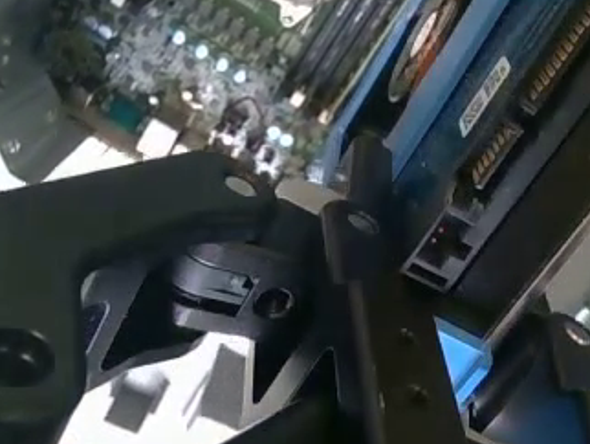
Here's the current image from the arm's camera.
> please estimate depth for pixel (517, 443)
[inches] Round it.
4 in.
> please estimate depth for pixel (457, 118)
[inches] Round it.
5 in.
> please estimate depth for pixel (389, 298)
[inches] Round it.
4 in.
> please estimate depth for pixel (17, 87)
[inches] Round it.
16 in.
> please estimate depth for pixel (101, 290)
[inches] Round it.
4 in.
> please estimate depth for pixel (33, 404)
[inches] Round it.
3 in.
